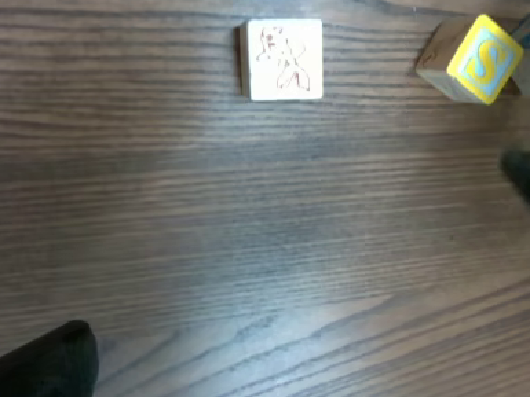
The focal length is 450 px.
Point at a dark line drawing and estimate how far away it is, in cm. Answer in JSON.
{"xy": [282, 48], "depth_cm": 17.2}
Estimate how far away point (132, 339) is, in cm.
21.7
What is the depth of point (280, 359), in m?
0.242
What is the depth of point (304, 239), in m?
0.228
